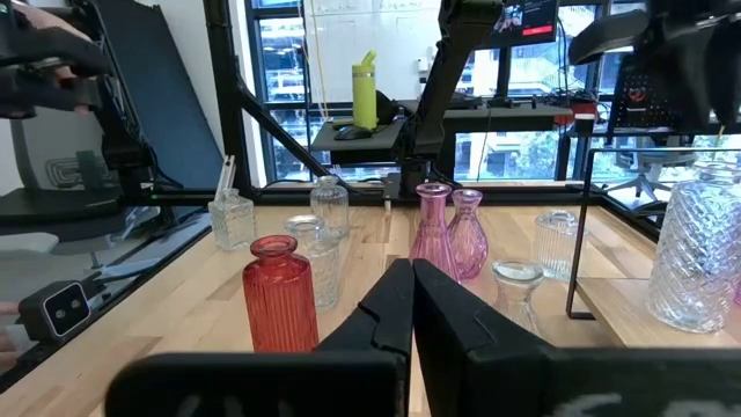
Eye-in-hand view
Compared with the fingertips, the red vase @ <276, 276> sits off to the side by 9 centimeters to the left.
In the camera picture, the vertical way to aim at the red vase @ <276, 276> is down.
Horizontally, the ribbed pink vase @ <431, 248> is offset from the gripper to the right.
Moving straight along its axis, the tool tip reaches the level of the ribbed pink vase @ <431, 248> after 25 centimeters.
